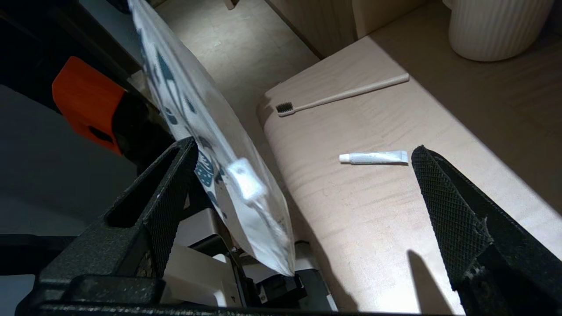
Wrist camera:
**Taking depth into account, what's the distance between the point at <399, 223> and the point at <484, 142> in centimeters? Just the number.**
12.7

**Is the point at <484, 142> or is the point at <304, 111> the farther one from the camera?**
point at <304, 111>

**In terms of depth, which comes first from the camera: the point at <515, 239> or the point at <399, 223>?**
point at <515, 239>

